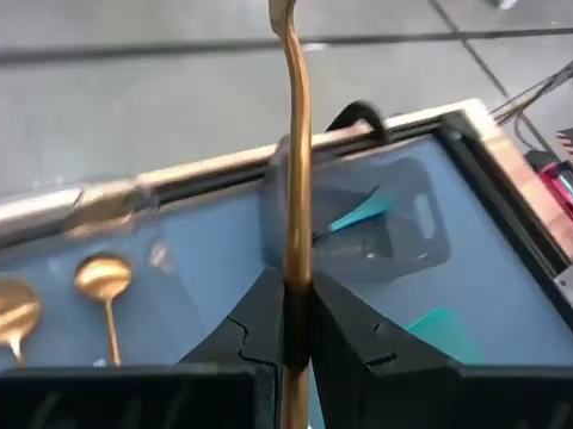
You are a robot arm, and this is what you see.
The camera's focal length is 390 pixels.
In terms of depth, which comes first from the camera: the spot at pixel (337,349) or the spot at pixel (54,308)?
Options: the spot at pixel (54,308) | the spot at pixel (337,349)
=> the spot at pixel (337,349)
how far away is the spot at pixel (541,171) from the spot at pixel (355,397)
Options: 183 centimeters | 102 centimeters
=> 183 centimeters
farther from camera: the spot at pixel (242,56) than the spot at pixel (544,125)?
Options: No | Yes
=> No
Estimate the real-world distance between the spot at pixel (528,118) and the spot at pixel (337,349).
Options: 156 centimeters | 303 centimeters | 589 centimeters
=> 303 centimeters
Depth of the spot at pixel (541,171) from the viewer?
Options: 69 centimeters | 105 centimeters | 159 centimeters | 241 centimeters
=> 159 centimeters
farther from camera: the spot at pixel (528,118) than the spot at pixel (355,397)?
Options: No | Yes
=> Yes
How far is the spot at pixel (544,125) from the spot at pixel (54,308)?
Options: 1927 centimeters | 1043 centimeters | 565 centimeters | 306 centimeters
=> 306 centimeters
